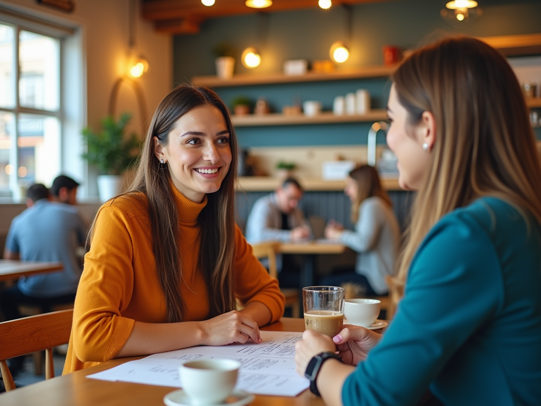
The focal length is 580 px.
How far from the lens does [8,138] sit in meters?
5.18

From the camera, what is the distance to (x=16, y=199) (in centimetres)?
509

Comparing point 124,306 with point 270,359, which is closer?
point 270,359

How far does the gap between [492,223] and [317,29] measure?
5.99 metres

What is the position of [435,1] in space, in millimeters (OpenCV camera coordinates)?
(1737, -2121, 6102)

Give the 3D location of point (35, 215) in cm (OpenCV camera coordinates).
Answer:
(-161, 9, 397)

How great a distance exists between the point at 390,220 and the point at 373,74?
2291 millimetres

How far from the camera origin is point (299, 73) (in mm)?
6359

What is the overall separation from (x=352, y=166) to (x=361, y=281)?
2.03 meters

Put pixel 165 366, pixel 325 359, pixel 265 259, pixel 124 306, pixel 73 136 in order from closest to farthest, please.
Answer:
pixel 325 359 < pixel 165 366 < pixel 124 306 < pixel 265 259 < pixel 73 136

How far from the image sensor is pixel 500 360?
0.88 meters

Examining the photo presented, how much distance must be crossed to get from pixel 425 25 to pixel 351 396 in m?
5.88

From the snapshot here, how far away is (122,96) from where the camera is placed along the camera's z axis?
20.7ft

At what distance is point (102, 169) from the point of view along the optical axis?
557 cm

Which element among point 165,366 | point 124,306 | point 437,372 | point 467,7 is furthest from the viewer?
point 467,7

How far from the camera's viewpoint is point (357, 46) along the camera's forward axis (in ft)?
20.9

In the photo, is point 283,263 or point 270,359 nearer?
point 270,359

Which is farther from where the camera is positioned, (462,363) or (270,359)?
(270,359)

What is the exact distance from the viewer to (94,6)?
5.89 metres

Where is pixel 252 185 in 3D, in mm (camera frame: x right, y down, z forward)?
(-199, -187, 6320)

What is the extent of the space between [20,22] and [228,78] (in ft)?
7.47

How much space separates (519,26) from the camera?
5.89 m

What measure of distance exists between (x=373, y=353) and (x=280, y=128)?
5.93 meters
